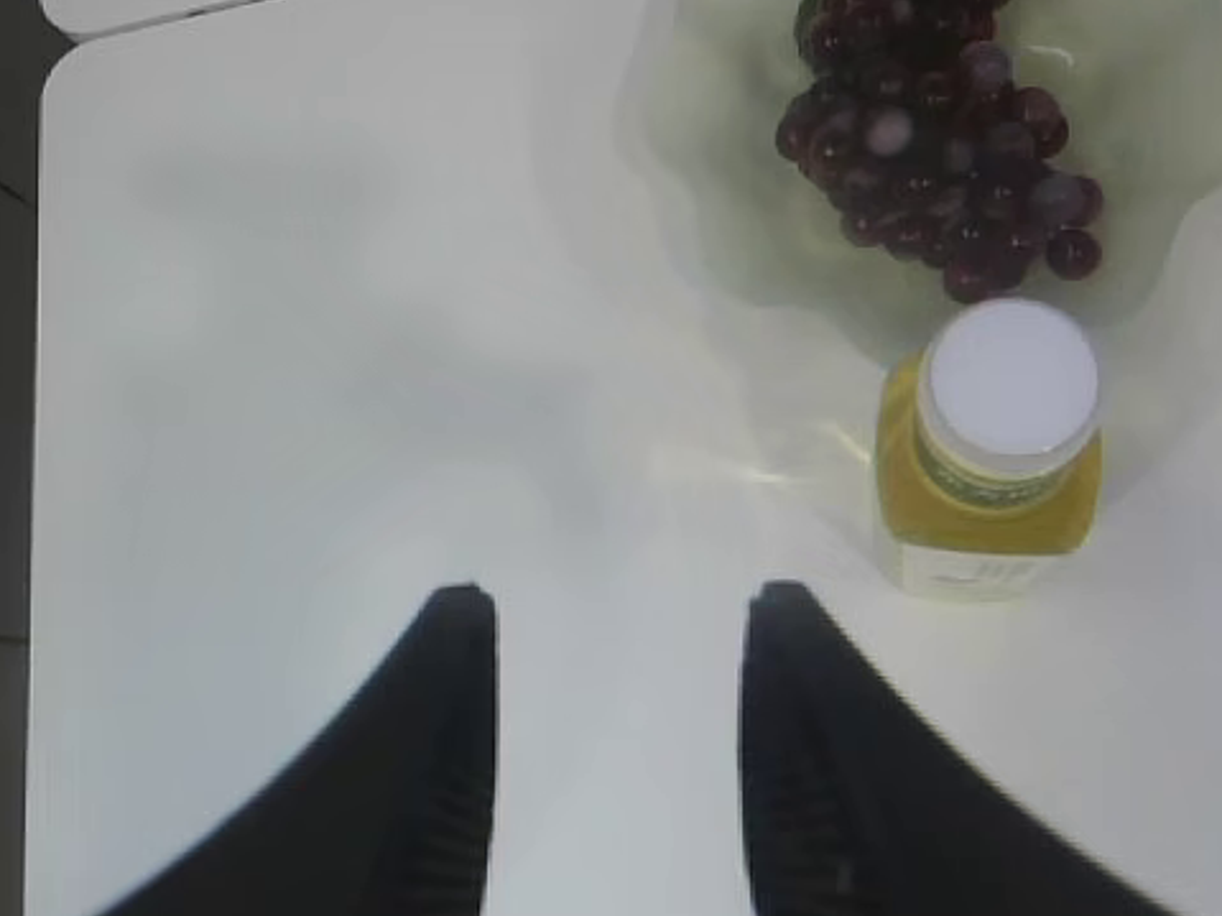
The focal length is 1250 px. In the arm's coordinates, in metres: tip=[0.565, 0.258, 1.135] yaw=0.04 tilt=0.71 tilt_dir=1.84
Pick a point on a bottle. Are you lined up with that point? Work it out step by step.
Bottle: at (993, 455)
Where the gripper would land, going straight down: (794, 739)
Error right in the image ≈ 0.056 m
Error up in the image ≈ 0.059 m
Image right, in the arm's axes = (cos(yaw), sin(yaw)) = (cos(0.04), sin(0.04)) = (0.999, 0.040)
Image up, in the arm's axes = (-sin(yaw), cos(yaw)) = (-0.040, 0.999)
Move = error right * image right + error up * image up = 0.056 * (0.999, 0.040) + 0.059 * (-0.040, 0.999) = (0.054, 0.061) m
New position = tip + move = (0.565, 0.258) + (0.054, 0.061) = (0.619, 0.319) m
Length of the move = sqrt(0.054^2 + 0.061^2) = 0.081 m
Lined up (within 0.02 m)? 0.081 >= 0.02, so no
